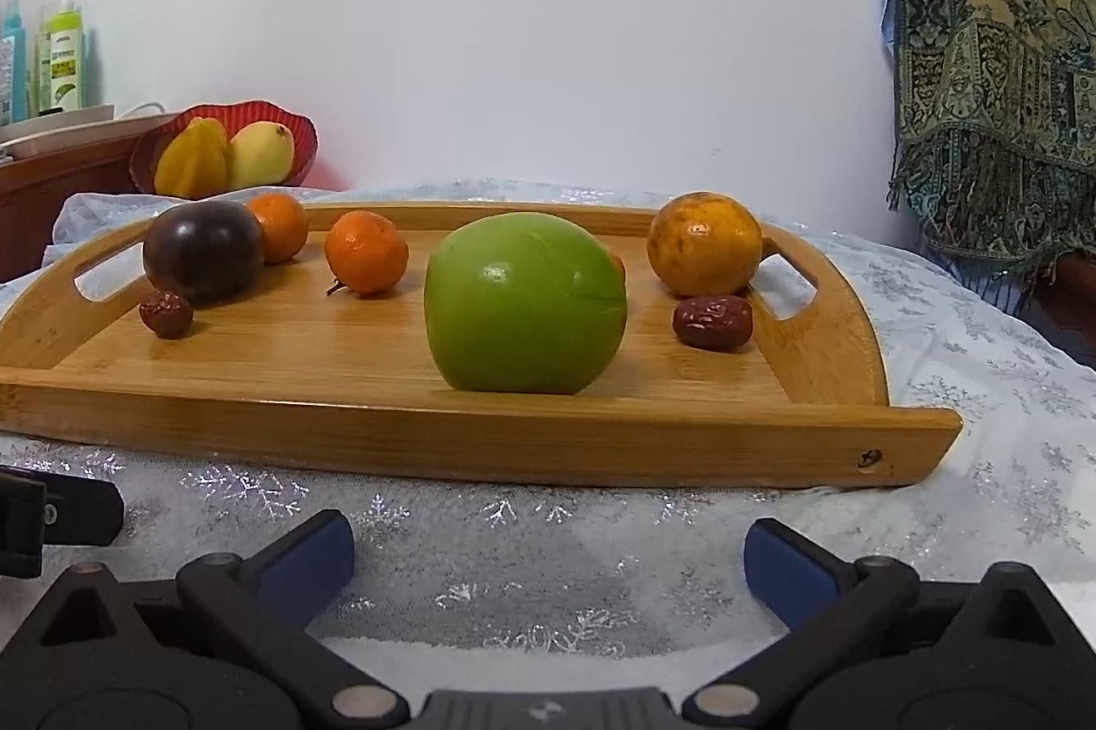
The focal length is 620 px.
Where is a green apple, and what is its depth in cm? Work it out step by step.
Pixel: (525, 296)
Endpoints: (424, 299), (626, 305)
Size in the image = sqrt((626 - 424)**2 + (305 - 299)**2) = 202 px
Physical size ~ 5.5 cm
Depth = focal length * physical size / size in the image = 620 * 5.5 / 202 = 16.9 cm
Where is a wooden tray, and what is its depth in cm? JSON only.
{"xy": [797, 427], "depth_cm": 15.3}
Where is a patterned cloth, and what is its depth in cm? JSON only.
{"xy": [1005, 165], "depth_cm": 51.8}
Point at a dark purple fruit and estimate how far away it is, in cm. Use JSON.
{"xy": [206, 248], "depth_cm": 24.4}
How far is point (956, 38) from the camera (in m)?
0.506
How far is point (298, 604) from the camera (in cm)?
9.8
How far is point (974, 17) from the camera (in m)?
0.471
